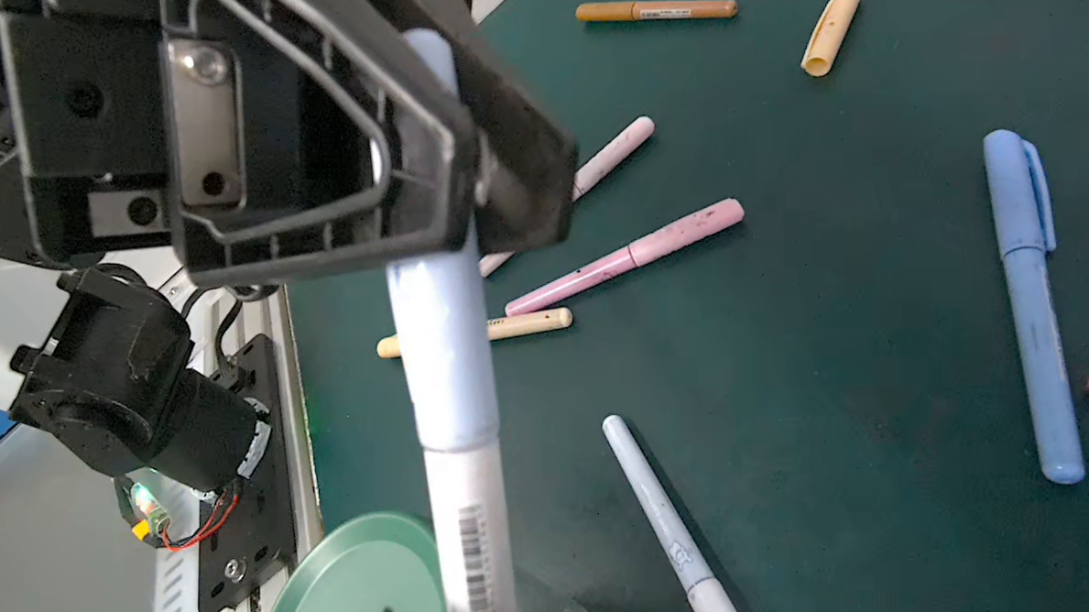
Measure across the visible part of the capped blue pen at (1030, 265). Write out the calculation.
Physical size ≈ 13.6 cm
Edge pixels: (1009, 131), (1066, 485)
Size in the image = √((1066 − 1009)² + (485 − 131)²) = 359 px
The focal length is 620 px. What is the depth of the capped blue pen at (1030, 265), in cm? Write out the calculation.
Depth = focal length × physical size / size in the image = 620 × 13.6 / 359 = 23.5 cm
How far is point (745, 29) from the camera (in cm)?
39.2
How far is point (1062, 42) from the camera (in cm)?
27.4
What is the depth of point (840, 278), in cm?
27.3
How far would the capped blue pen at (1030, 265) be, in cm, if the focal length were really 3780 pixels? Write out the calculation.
Depth = focal length × physical size / size in the image = 3780 × 13.6 / 359 = 143.2 cm
